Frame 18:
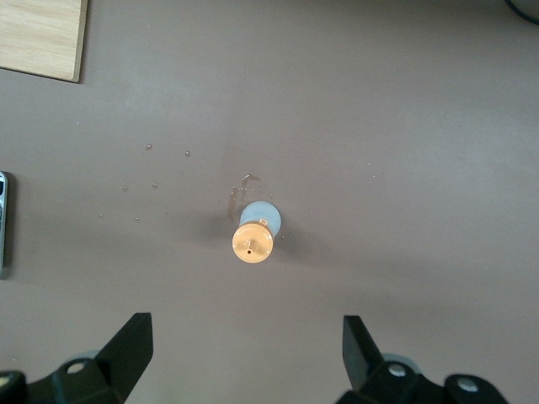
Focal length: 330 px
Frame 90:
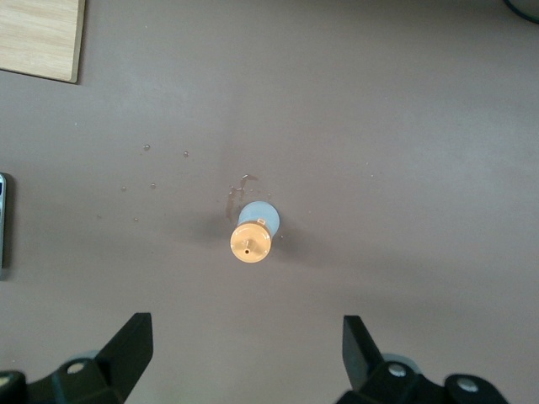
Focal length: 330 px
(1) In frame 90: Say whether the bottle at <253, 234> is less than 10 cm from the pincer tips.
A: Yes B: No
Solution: B: No
